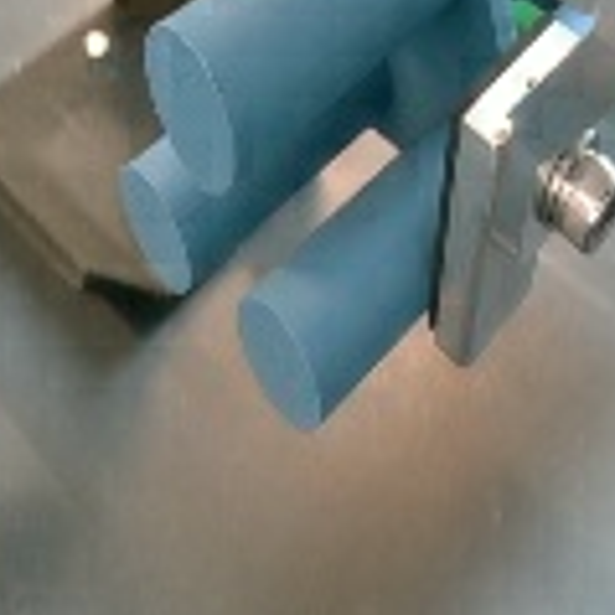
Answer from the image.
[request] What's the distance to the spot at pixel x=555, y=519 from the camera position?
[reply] ~0.233 m
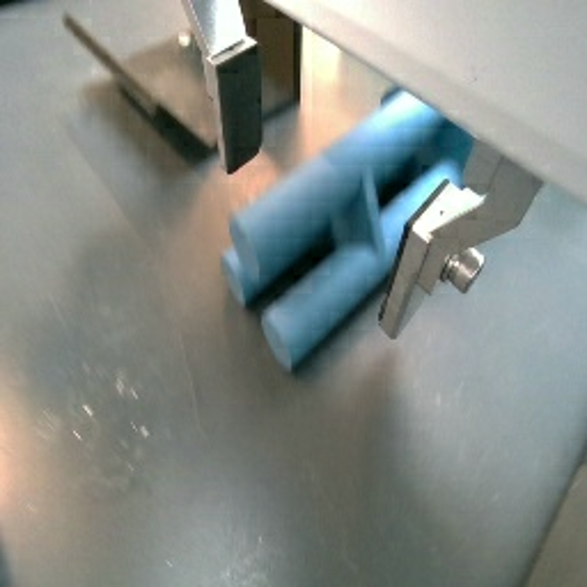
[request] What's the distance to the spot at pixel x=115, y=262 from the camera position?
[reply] ~0.175 m
